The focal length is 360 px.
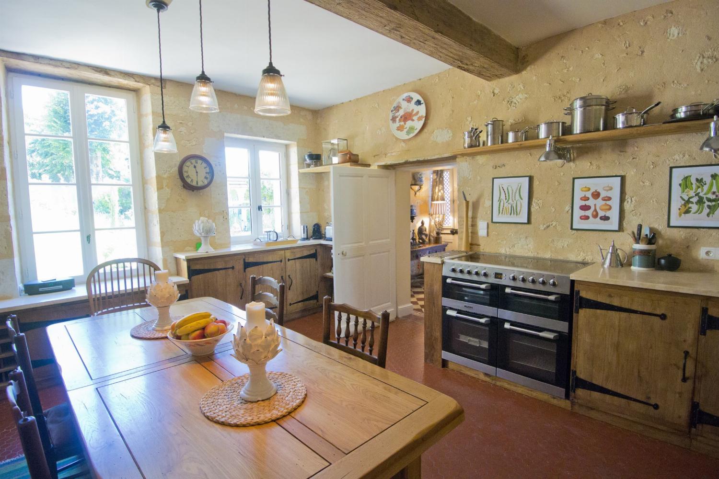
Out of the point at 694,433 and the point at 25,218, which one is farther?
the point at 25,218

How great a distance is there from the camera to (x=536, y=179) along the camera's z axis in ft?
9.71

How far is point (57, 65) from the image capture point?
3.07 meters

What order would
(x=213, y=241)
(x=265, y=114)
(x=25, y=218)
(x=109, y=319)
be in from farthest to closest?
(x=213, y=241) → (x=25, y=218) → (x=109, y=319) → (x=265, y=114)

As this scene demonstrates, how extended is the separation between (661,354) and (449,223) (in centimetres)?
535

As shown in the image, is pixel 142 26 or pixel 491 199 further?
pixel 491 199

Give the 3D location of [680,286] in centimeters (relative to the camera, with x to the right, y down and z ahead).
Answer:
(174, 25, 194)

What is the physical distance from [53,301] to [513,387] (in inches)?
143

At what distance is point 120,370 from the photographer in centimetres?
147

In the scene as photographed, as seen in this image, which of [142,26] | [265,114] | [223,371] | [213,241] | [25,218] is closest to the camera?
[223,371]

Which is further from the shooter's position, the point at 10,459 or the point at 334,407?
the point at 10,459

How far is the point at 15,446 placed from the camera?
213 centimetres

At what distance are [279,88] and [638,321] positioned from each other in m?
2.39

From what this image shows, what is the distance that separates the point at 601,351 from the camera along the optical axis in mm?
2244

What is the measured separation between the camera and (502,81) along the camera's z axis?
310 centimetres

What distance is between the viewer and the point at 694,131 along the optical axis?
226cm

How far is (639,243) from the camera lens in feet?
7.97

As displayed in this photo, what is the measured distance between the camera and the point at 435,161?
12.4 ft

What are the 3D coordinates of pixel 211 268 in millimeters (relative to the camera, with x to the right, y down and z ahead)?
(-1524, 299, 3682)

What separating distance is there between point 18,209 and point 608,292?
182 inches

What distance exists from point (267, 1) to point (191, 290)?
2.63 m

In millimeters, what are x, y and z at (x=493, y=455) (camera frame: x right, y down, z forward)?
(753, 1209, 2000)

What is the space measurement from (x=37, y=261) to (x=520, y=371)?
4.18 meters
